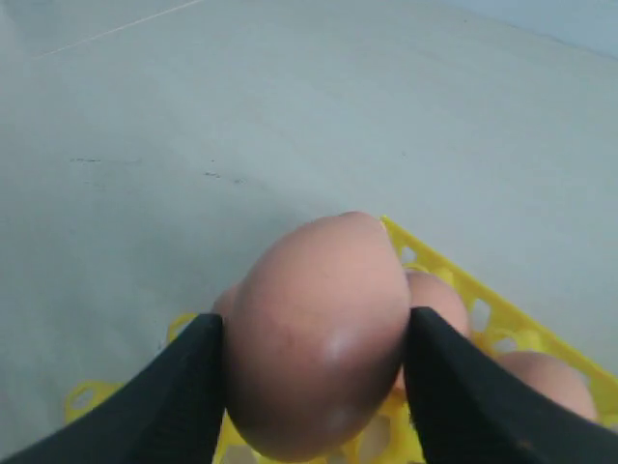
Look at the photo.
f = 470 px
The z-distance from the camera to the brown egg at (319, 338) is 102 millimetres.
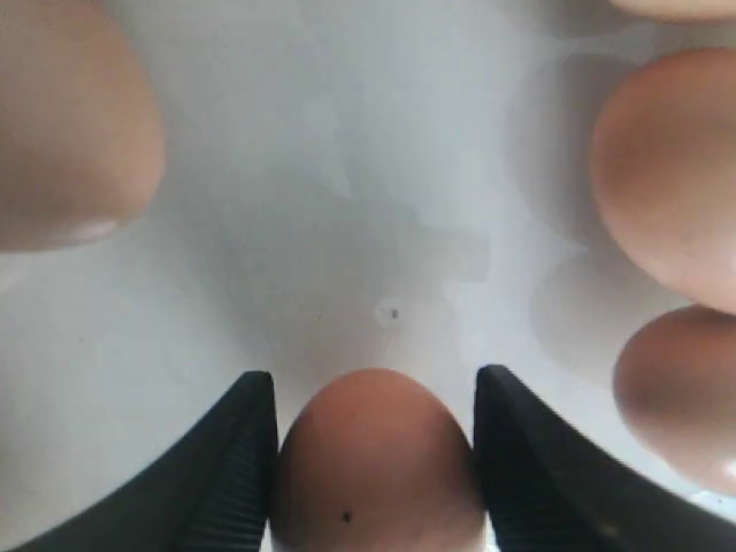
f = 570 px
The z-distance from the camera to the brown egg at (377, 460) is 95 millimetres.
